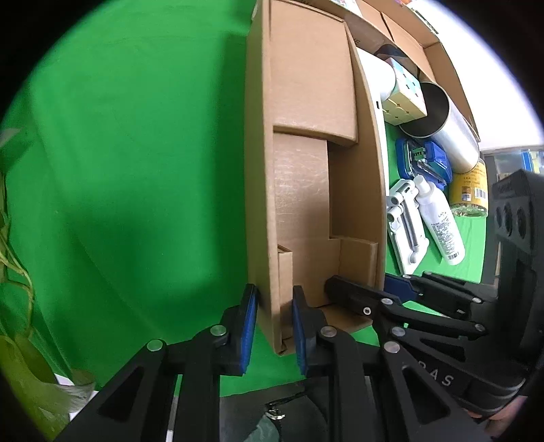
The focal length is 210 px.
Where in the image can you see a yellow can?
(470, 187)

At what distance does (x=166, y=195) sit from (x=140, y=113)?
6.9 cm

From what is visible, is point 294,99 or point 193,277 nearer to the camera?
point 294,99

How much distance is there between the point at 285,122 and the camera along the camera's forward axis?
4.00 inches

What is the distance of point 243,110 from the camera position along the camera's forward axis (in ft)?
0.45

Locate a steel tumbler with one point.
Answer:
(442, 119)

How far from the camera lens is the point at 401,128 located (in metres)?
0.18

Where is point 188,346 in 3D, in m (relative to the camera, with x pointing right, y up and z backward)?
(-0.031, -0.041, -0.064)

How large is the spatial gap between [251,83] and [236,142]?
0.151 feet

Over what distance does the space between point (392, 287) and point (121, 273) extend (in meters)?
0.19

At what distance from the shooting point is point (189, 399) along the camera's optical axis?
0.04 m

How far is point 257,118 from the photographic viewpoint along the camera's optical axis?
0.315 ft

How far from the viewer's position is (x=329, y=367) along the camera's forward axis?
0.06 metres

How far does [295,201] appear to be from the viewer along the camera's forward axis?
0.12 m

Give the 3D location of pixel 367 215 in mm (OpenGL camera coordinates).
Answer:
(59, 12, -122)

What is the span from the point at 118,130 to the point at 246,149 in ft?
0.32

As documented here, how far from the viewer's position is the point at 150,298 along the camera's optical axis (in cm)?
12.3

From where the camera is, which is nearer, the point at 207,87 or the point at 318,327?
the point at 318,327
